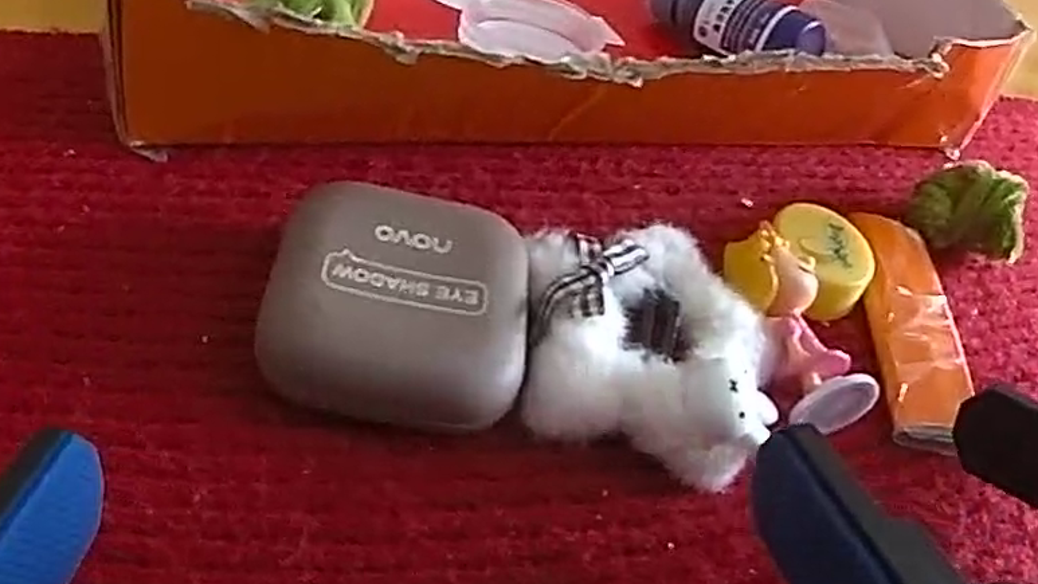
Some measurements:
Suppose a leash fixed at the camera lets a toy go as far as the white fluffy toy at most. Could the toy get to the purple bottle at x=733, y=14? no
Should the photographer's focus distance for the purple bottle at x=733, y=14 be set farther or nearer compared with that for the white fluffy toy? farther
